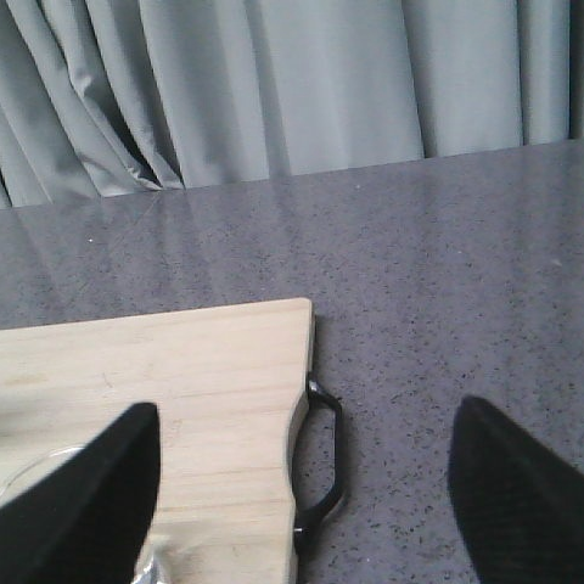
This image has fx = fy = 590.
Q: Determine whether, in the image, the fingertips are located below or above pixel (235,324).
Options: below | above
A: below
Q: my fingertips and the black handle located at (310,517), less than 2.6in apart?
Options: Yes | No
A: No
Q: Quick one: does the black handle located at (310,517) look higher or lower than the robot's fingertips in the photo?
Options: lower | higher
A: lower
